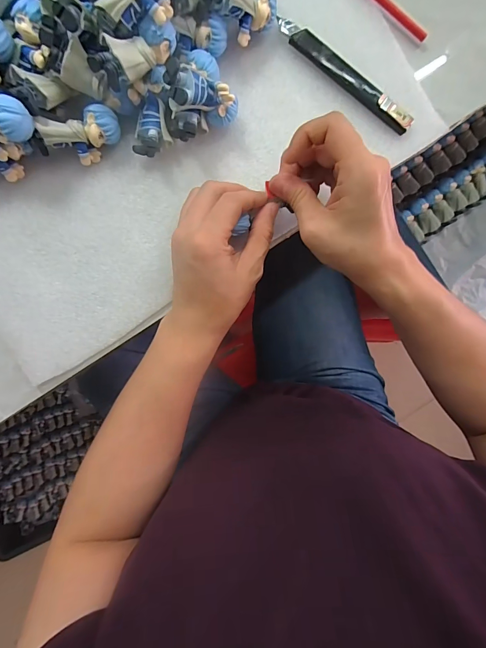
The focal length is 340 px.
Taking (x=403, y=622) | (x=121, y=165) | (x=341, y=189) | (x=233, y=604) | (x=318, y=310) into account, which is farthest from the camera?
(x=318, y=310)

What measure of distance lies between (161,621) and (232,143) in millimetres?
318

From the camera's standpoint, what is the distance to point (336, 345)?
0.485m

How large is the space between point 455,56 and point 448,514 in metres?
0.369

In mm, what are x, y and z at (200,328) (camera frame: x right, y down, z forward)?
(-30, 3, 244)

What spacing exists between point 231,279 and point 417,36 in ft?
0.901

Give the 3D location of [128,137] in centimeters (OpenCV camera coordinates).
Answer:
(-9.1, -14.9, 26.8)

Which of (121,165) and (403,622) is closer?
(403,622)

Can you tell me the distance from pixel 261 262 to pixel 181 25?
0.602 ft

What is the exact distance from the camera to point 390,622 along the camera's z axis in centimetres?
15.7

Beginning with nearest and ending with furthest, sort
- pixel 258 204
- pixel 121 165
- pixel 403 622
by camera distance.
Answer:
pixel 403 622 → pixel 258 204 → pixel 121 165

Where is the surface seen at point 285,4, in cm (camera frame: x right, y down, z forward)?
(3.5, -26.1, 27.3)

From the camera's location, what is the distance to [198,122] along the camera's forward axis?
10.18 inches

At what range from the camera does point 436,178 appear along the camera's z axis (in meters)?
0.533

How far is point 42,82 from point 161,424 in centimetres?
25.0

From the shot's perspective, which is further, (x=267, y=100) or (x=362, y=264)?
(x=267, y=100)

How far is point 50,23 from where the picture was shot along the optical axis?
0.694 feet

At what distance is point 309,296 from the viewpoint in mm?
492

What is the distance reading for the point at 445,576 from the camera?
0.535 ft

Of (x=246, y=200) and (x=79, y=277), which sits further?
(x=79, y=277)

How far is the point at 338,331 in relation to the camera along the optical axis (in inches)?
19.21

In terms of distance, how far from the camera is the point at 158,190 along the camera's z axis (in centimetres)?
27.7

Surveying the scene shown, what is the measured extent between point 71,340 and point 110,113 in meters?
0.174
